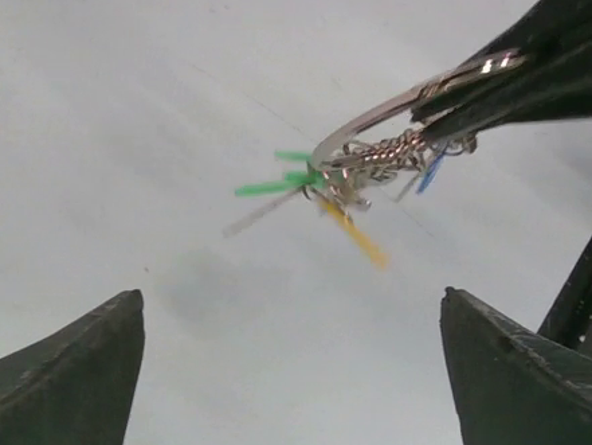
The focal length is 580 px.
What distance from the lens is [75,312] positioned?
1.175 feet

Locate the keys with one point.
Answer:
[337,198]

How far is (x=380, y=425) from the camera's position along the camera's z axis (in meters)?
0.367

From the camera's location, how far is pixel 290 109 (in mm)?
450

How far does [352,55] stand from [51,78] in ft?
0.774

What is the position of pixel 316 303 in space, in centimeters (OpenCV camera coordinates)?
(1.4, 5.5, 39.1)

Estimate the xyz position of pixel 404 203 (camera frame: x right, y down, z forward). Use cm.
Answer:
(8.2, -1.4, 43.6)

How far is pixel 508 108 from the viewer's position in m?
0.165

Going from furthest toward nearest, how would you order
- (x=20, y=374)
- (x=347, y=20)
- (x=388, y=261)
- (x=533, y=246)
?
(x=347, y=20) > (x=533, y=246) > (x=388, y=261) > (x=20, y=374)

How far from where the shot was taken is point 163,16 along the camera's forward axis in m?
0.463

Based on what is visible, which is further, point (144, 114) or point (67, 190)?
point (144, 114)

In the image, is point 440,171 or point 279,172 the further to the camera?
point 440,171

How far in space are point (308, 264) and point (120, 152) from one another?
0.153 meters

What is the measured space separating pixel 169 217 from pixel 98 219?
0.046 metres

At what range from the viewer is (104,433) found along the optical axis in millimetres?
116

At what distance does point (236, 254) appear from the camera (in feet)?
1.292

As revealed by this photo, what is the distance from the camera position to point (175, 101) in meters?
0.433

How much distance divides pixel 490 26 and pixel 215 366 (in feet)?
1.287
